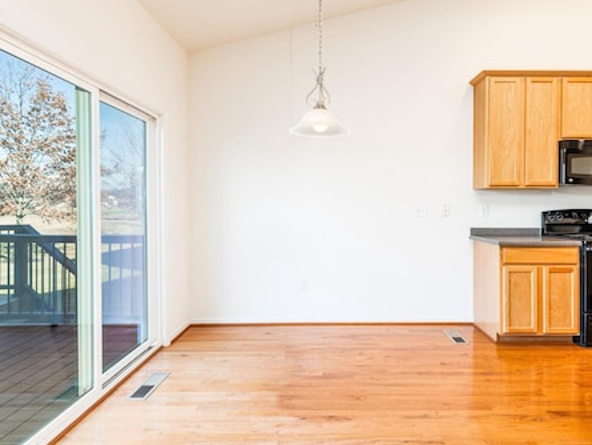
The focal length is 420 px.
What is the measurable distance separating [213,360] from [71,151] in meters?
1.88

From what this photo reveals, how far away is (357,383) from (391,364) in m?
0.45

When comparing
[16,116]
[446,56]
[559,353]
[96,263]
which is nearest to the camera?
[16,116]

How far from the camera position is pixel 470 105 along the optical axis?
415cm

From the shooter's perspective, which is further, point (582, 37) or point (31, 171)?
point (582, 37)

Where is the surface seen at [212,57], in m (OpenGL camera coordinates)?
(-0.85, 1.69, -4.37)

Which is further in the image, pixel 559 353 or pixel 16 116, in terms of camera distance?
pixel 559 353

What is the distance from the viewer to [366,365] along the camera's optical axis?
3.27m

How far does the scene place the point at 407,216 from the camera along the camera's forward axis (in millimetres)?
4259

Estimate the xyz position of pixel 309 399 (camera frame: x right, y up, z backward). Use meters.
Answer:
(0.09, -1.12, -2.75)

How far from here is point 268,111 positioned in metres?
4.35

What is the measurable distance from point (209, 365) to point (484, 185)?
2911 millimetres

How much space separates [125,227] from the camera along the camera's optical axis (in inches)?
132

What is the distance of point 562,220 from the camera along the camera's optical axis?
4024 mm

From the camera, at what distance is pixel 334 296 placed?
14.4 ft

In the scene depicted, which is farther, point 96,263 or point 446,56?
point 446,56

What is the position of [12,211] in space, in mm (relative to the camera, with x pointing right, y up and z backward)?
(-1331, 58, -2132)

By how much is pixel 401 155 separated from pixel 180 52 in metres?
2.40

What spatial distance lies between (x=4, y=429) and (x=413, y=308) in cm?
335

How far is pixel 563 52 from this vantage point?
3999 mm

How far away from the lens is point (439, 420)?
2.41 metres

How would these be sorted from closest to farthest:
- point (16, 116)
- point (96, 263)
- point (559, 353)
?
point (16, 116) < point (96, 263) < point (559, 353)

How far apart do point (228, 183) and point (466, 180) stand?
2.44m
